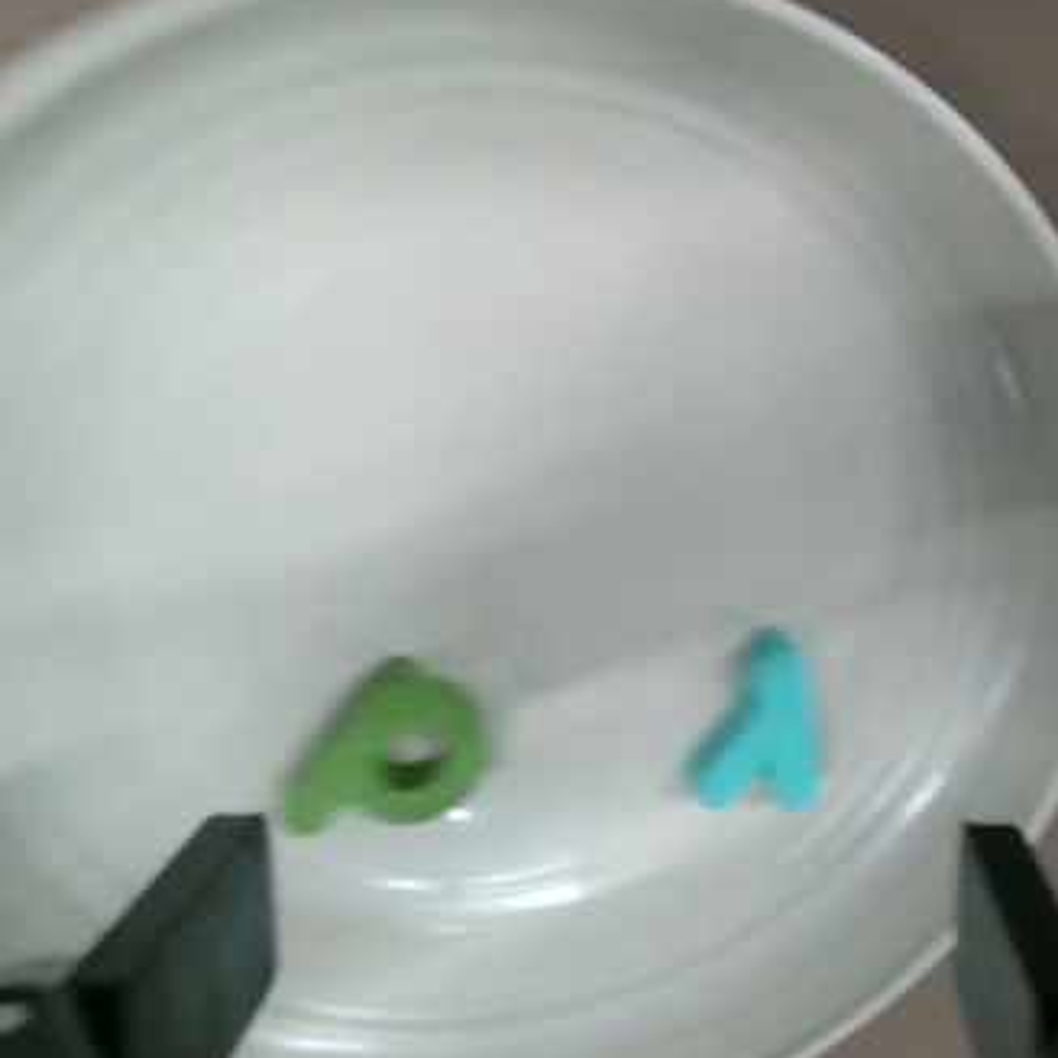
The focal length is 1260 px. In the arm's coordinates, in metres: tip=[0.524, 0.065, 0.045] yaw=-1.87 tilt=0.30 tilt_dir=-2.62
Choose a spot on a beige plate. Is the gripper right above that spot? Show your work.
Beige plate: pixel (53, 367)
Spot straight below the gripper: (575, 675)
Gap right in the image ≈ -0.070 m
Gap up in the image ≈ 0.060 m
Image right, in the arm's axes = (cos(yaw), sin(yaw)) = (cos(-1.87), sin(-1.87)) = (-0.295, -0.956)
Image up, in the arm's axes = (-sin(yaw), cos(yaw)) = (0.956, -0.295)
Move = gap right · image right + gap up · image up = -0.070 · (-0.295, -0.956) + 0.060 · (0.956, -0.295) = (0.078, 0.049) m
Target = tip + move = (0.524, 0.065) + (0.078, 0.049) = (0.602, 0.114) m
Distance to move = √(0.078² + 0.049²) = 0.092 m
Lined up (within 0.02 m)? 0.092 ≥ 0.02, so no
